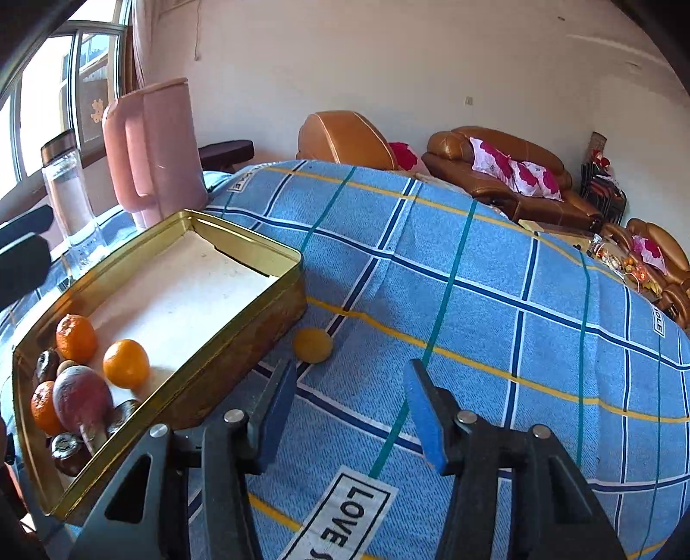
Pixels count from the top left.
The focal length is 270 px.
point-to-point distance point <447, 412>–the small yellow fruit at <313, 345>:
118 millimeters
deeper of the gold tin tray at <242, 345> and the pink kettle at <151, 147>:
the pink kettle
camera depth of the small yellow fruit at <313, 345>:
181 millimeters
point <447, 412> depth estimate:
78 millimeters
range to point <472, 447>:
60 millimeters
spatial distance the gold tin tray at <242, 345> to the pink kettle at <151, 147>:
306 millimeters
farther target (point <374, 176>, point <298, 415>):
point <374, 176>
